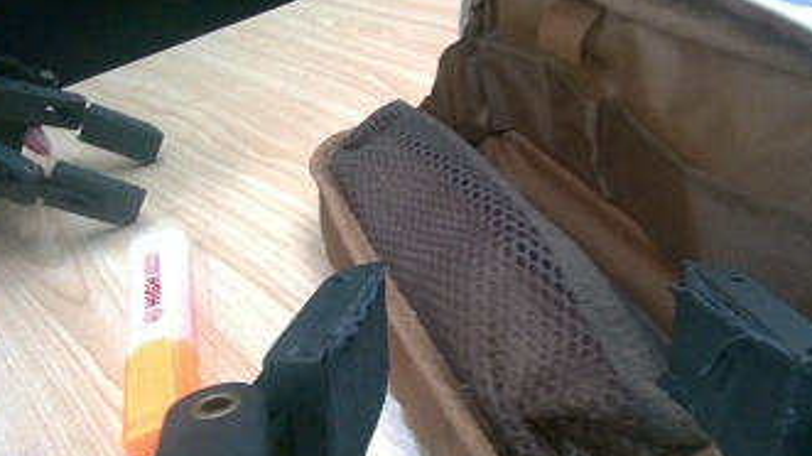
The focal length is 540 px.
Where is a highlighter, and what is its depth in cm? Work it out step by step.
Location: (163, 376)
Endpoints: (128, 344), (194, 346)
Size in the image = √((194 - 128)² + (346 - 344)²) = 66 px
Real size ≈ 2.4 cm
Distance from the camera = focal length × real size / size in the image = 540 × 2.4 / 66 = 19.6 cm
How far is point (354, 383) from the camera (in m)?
0.08
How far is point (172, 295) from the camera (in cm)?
22.5
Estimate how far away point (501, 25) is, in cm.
23.7
